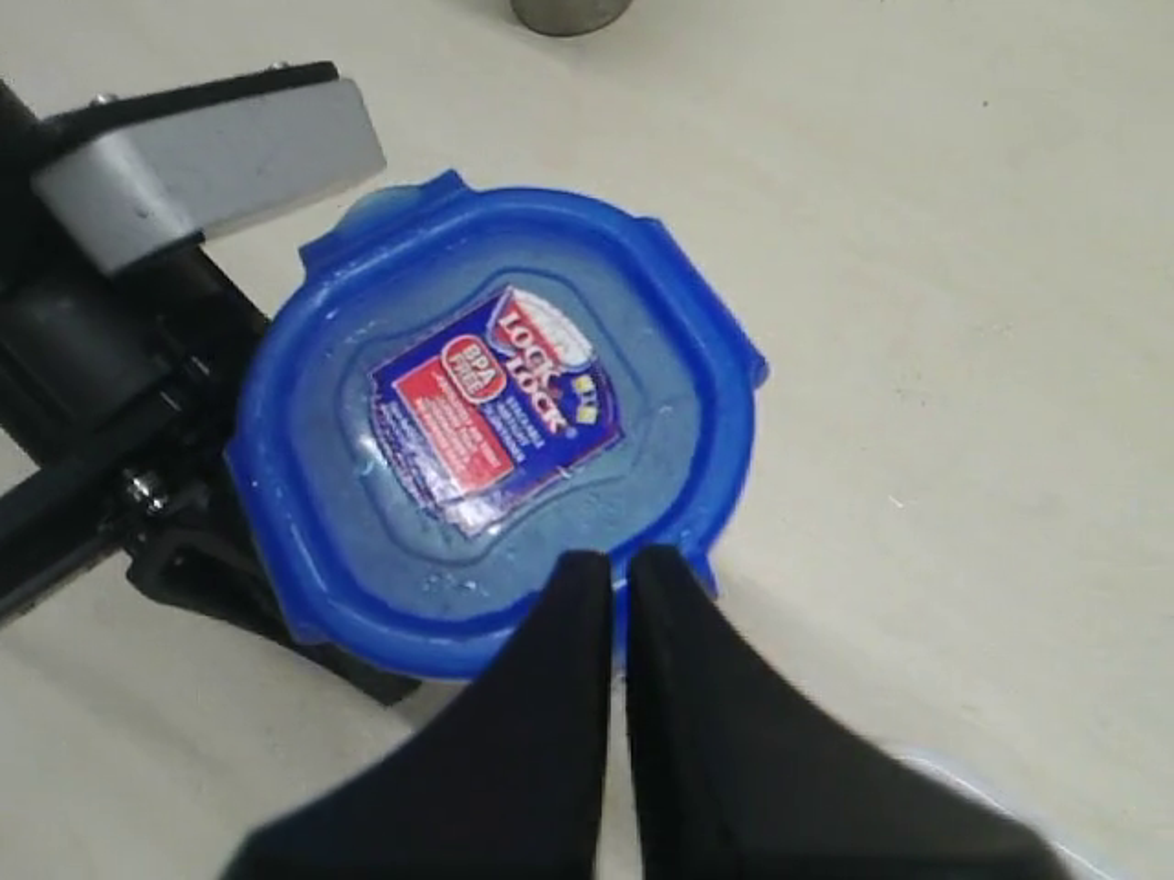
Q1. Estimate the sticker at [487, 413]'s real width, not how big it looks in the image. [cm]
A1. about 3.6cm

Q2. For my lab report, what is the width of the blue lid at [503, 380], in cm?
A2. about 7.8cm

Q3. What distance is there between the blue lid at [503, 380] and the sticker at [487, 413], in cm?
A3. about 0.6cm

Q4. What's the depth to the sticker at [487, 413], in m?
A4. about 0.139m

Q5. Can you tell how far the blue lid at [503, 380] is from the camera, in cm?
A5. about 14.1cm

